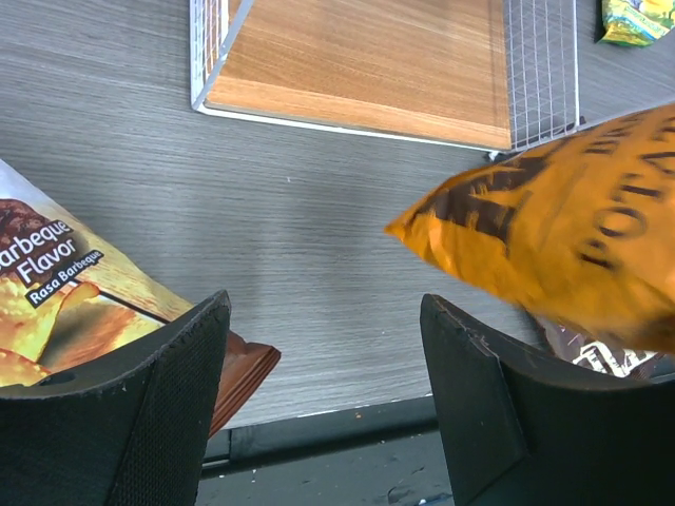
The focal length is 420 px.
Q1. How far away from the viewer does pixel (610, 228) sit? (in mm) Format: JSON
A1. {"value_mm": 131}

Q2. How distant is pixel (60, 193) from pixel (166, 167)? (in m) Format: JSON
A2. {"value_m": 0.06}

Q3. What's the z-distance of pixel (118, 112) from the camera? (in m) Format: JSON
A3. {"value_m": 0.25}

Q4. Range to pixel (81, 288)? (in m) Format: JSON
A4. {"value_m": 0.17}

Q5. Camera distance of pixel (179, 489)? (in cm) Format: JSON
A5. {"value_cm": 10}

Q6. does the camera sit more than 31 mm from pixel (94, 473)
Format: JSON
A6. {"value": true}

